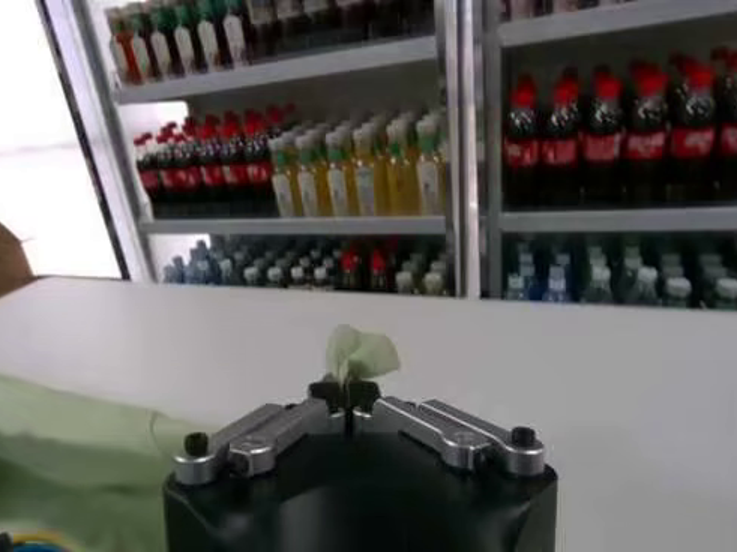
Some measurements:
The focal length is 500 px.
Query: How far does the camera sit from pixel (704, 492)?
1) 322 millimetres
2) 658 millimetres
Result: 1
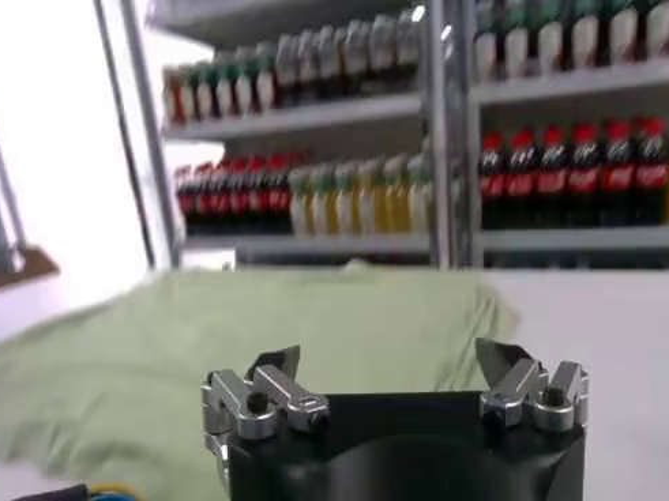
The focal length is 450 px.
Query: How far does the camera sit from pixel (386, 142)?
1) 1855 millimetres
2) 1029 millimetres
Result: 2
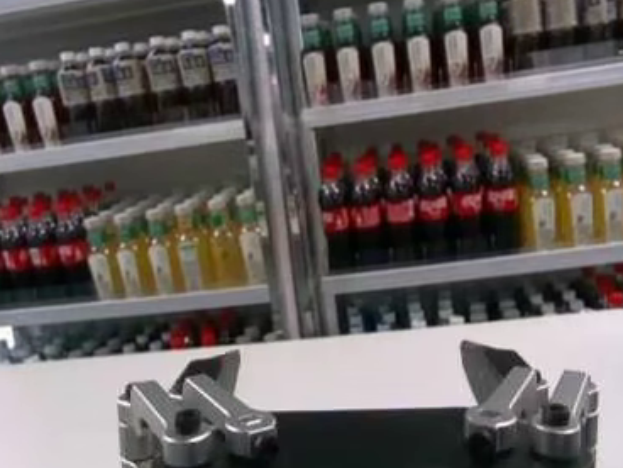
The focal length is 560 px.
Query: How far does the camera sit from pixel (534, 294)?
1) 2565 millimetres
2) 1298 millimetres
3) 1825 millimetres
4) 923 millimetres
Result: 2
